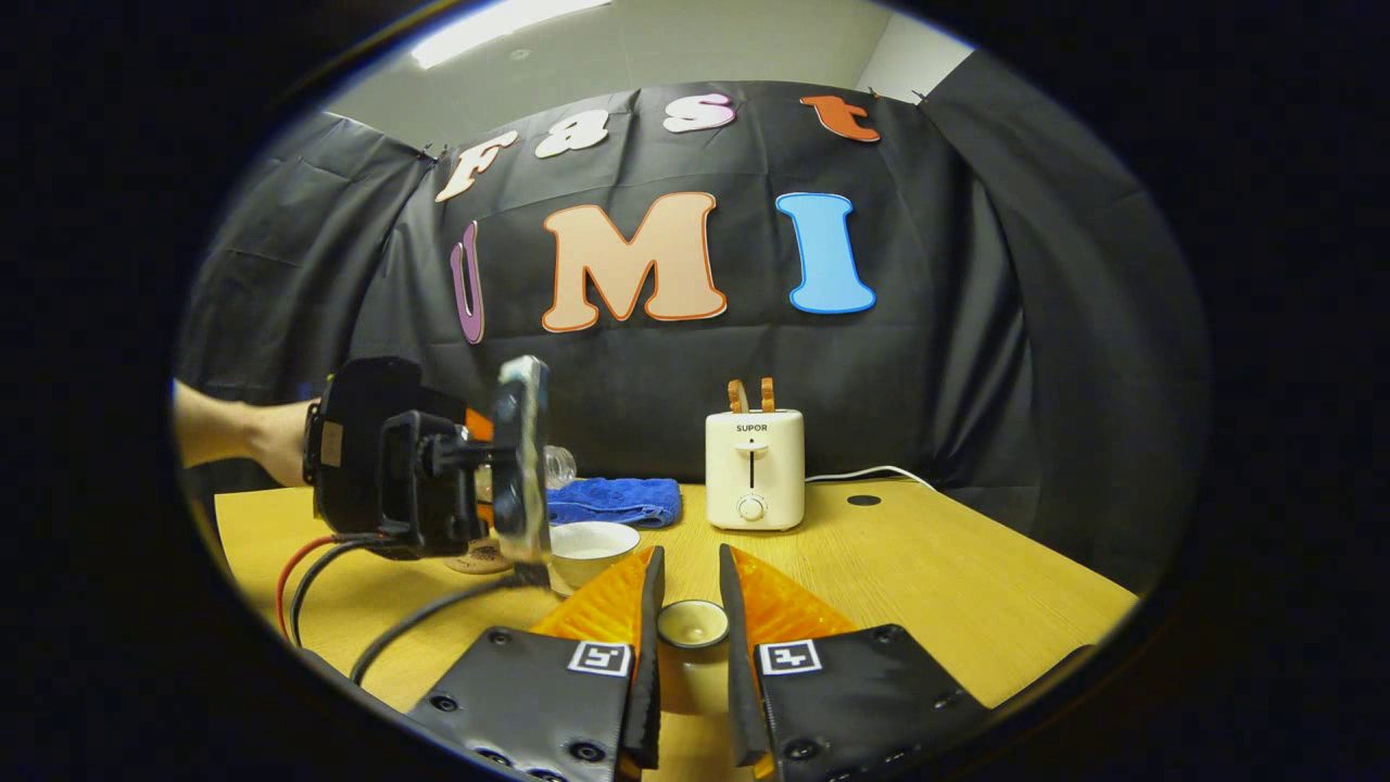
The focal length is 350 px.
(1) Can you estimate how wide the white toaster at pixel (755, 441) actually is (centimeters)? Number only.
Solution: 12.3
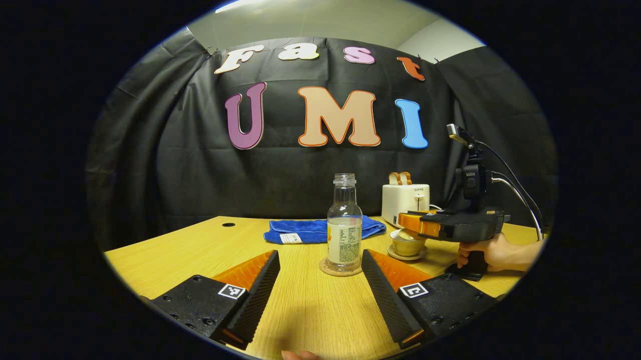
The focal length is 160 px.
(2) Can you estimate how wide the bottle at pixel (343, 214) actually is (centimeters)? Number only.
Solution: 5.3
